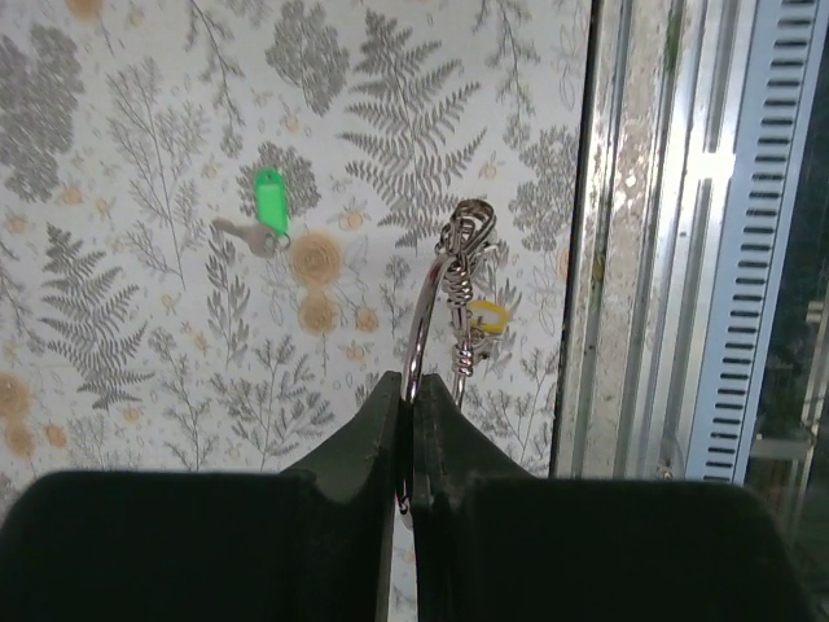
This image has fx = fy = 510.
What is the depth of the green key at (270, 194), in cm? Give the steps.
True size ≈ 4.2 cm
Edge pixels: (269, 168), (273, 228)
Size in pixels = √((273 − 269)² + (228 − 168)²) = 60 px
Depth = focal length × true size ÷ size in pixels = 510 × 4.2 ÷ 60 = 35.7 cm
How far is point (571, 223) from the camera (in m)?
0.339
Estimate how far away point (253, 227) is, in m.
0.372
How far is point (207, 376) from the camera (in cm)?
40.2
